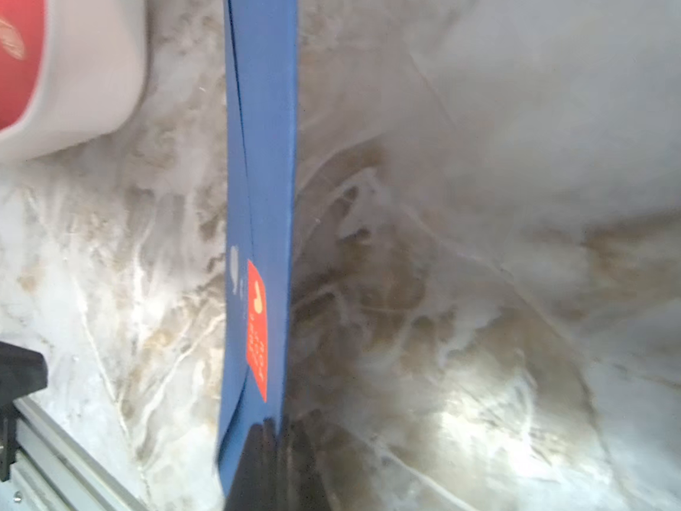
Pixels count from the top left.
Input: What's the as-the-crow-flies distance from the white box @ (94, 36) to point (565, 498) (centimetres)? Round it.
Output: ~26 centimetres
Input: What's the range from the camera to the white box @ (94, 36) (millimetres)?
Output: I'd say 182 millimetres.
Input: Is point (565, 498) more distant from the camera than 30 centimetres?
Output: No
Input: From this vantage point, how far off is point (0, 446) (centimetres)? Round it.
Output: The camera is 36 centimetres from point (0, 446).
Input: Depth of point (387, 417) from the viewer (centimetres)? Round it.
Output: Looks like 17 centimetres.
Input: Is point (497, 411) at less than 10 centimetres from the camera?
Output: No
